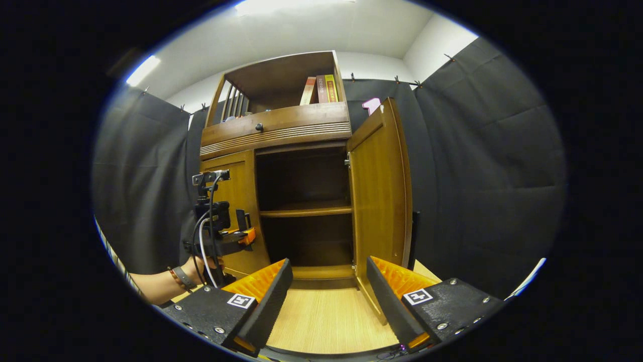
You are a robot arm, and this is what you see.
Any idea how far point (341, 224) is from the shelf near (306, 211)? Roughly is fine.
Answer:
40cm
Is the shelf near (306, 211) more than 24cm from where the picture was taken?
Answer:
Yes
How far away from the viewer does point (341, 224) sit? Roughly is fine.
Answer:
85cm
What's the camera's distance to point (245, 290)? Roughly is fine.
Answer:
8cm
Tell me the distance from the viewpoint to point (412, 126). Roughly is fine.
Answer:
94cm
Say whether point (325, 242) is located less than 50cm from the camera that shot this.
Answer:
No
